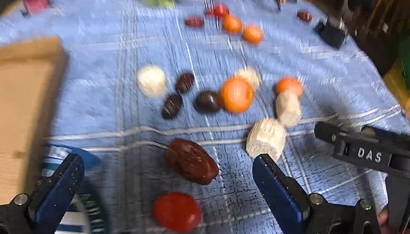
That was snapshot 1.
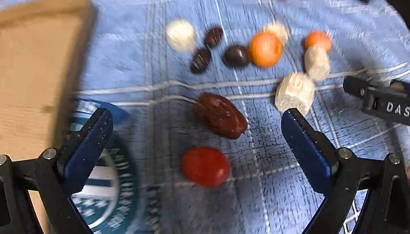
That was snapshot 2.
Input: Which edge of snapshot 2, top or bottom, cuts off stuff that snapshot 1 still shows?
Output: top
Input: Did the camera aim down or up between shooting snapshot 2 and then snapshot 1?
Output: up
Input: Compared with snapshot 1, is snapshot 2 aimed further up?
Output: no
